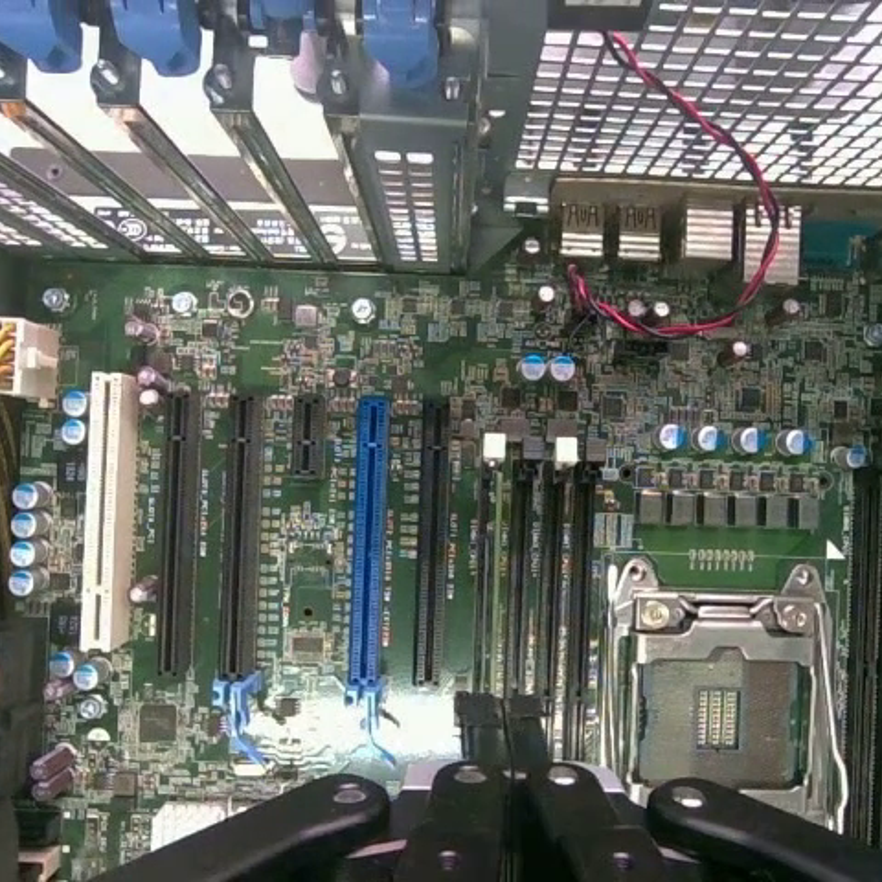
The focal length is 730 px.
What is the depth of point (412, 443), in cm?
23.8
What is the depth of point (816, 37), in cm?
13.3
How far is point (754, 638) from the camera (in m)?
0.231
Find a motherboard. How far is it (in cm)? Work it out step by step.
Position in the image: (350, 500)
Opposite edges: (22, 572), (862, 553)
Span in pixels = sqrt((862 - 22)**2 + (572 - 553)**2) = 840 px
Actual span ~ 27.3 cm
Distance from the camera = focal length * actual span / span in pixels = 730 * 27.3 / 840 = 23.7 cm
